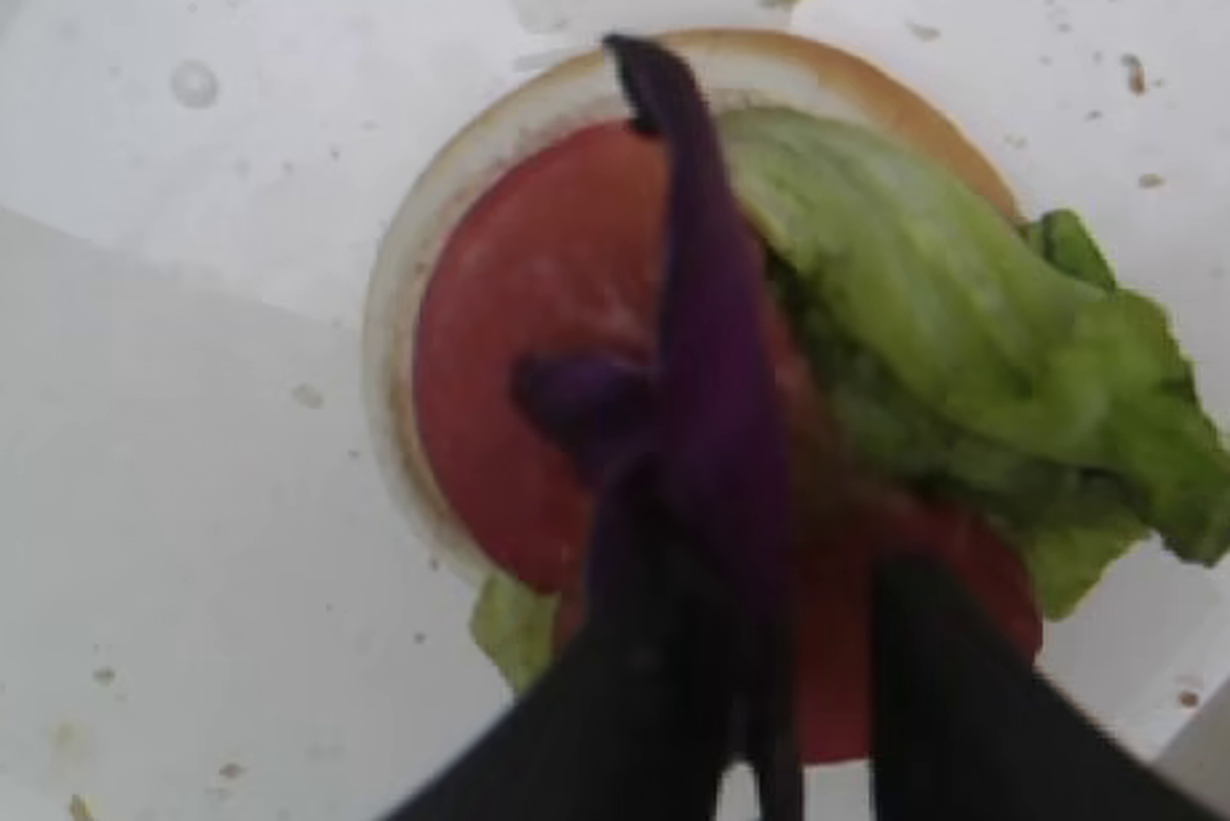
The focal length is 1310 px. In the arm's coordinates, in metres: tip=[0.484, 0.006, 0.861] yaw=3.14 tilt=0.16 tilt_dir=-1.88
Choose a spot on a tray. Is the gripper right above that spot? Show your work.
Tray: at (164, 274)
Going straight down, the gripper lands at: (774, 547)
Offset right in the picture ≈ -0.079 m
Offset up in the picture ≈ 0.025 m
Picture right, in the arm's axes = (cos(yaw), sin(yaw)) = (cos(3.14), sin(3.14)) = (-1.000, 0.002)
Picture up, in the arm's axes = (-sin(yaw), cos(yaw)) = (-0.002, -1.000)
Move = offset right × picture right + offset up × picture up = -0.079 × (-1.000, 0.002) + 0.025 × (-0.002, -1.000) = (0.079, -0.025) m
New position = tip + move = (0.484, 0.006) + (0.079, -0.025) = (0.563, -0.019) m
Length of the move = √(0.079² + (-0.025)²) = 0.083 m
Lined up (within 0.02 m)? 0.083 ≥ 0.02, so no
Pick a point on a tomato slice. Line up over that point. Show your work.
Tomato slice: at (501, 332)
Going straight down, the gripper lands at: (774, 547)
Offset right in the picture ≈ -0.031 m
Offset up in the picture ≈ 0.022 m
Picture right, in the arm's axes = (cos(yaw), sin(yaw)) = (cos(3.14), sin(3.14)) = (-1.000, 0.002)
Picture up, in the arm's axes = (-sin(yaw), cos(yaw)) = (-0.002, -1.000)
Move = offset right × picture right + offset up × picture up = -0.031 × (-1.000, 0.002) + 0.022 × (-0.002, -1.000) = (0.031, -0.022) m
New position = tip + move = (0.484, 0.006) + (0.031, -0.022) = (0.515, -0.016) m
Length of the move = √(0.031² + (-0.022)²) = 0.038 m
Lined up already (within 0.02 m)? 0.038 ≥ 0.02, so no
